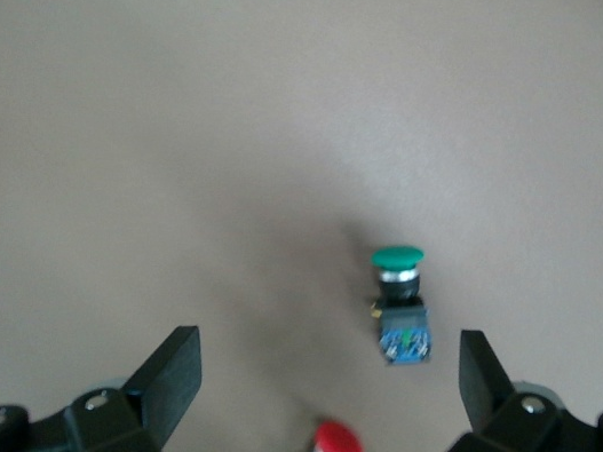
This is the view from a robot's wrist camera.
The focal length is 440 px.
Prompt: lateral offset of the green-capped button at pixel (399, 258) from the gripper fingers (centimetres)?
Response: It's 3.7 centimetres right.

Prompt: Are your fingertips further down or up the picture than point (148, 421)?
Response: The fingertips are further up in the picture.

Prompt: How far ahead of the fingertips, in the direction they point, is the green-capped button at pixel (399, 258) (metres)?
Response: Estimated 0.139 metres.

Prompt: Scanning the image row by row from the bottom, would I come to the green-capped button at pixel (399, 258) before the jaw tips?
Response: No.

